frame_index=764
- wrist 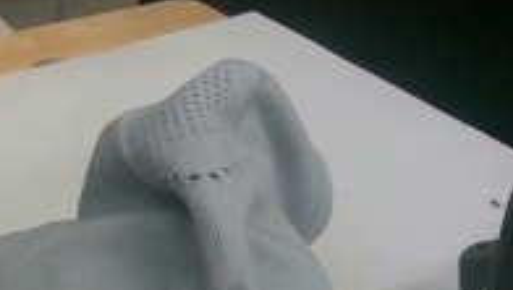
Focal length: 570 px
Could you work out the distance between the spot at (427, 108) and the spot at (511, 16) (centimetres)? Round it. about 31 centimeters
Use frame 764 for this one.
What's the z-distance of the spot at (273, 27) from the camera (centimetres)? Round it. about 62 centimeters
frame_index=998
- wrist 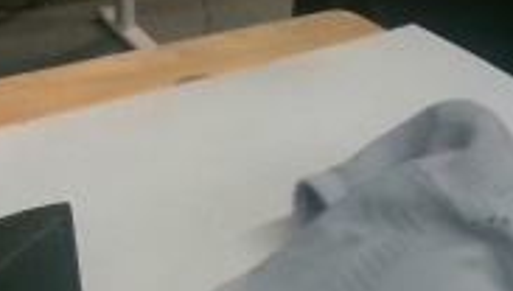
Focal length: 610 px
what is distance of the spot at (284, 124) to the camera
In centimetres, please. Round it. about 45 centimeters
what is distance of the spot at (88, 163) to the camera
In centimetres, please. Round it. about 39 centimeters
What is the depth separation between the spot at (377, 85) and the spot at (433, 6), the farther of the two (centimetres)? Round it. about 67 centimeters
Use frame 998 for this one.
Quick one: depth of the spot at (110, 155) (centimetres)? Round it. about 40 centimeters
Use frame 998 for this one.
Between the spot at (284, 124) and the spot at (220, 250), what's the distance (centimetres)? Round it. about 14 centimeters
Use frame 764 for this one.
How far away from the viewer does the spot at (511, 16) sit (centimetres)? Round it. about 79 centimeters
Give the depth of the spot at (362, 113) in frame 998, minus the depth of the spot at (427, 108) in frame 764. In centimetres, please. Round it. -8 centimeters
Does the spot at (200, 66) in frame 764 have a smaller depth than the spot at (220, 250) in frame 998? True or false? false
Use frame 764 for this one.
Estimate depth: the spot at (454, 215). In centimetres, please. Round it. about 43 centimeters
